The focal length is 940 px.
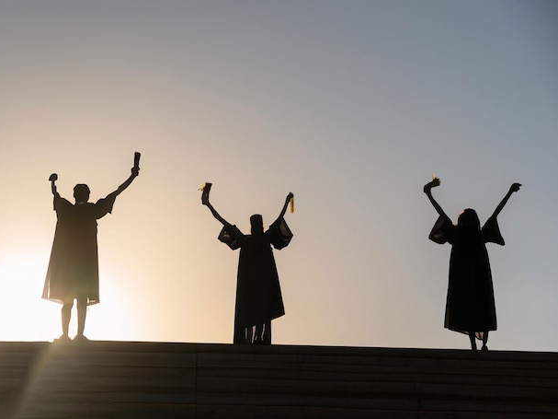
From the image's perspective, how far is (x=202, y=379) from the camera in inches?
368

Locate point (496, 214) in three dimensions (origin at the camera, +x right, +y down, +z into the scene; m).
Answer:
(2.88, 0.06, 12.45)

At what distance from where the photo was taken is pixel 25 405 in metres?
8.76

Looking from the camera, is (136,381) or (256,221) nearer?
(136,381)

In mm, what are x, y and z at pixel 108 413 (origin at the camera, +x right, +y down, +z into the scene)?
(-1595, 1906, 8827)

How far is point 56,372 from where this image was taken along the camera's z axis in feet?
30.0

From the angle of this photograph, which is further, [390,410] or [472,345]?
[472,345]

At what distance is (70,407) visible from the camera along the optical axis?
29.0 feet

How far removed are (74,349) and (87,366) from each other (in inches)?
10.6

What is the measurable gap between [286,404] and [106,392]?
5.73 feet

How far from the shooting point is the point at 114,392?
29.6 ft

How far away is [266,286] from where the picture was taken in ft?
41.9

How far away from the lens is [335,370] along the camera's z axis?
31.5ft

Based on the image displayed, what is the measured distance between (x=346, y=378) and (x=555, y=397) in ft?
7.10

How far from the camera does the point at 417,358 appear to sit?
985 cm

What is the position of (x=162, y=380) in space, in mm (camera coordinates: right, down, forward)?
(-1152, 1688, 9288)

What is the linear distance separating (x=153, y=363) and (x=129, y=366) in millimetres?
240

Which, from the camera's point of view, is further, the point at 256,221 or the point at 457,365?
the point at 256,221

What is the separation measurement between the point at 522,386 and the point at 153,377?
12.4ft

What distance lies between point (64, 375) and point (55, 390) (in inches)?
8.4

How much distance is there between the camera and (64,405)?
8835 mm
